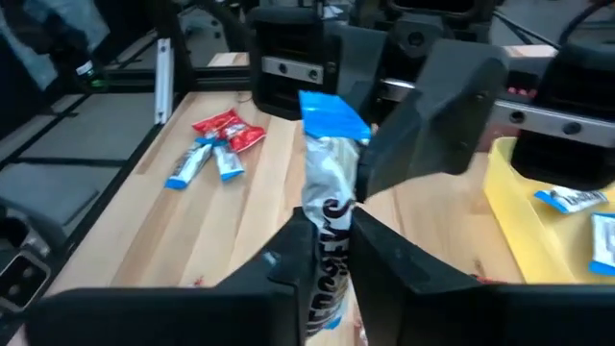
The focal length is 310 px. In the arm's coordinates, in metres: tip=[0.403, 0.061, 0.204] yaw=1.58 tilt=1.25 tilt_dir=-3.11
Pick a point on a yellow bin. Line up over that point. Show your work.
Yellow bin: pixel (541, 259)
Going straight down, the gripper lands at: (336, 224)
Offset right in the image: about 0.184 m
Offset up in the image: about 0.089 m (measured in the arm's xy plane; from this camera angle, the point appears below the landing spot)
Image right, in the arm's axes = (cos(yaw), sin(yaw)) = (cos(1.58), sin(1.58)) = (-0.009, 1.000)
Image up, in the arm's axes = (-sin(yaw), cos(yaw)) = (-1.000, -0.009)
Move = offset right * image right + offset up * image up = 0.184 * (-0.009, 1.000) + 0.089 * (-1.000, -0.009) = (-0.091, 0.183) m
Goal = tip + move = (0.403, 0.061) + (-0.091, 0.183) = (0.312, 0.244) m
Length of the move = sqrt((-0.091)^2 + 0.183^2) = 0.204 m
Lined up before the move (within 0.02 m)? 0.204 >= 0.02, so no
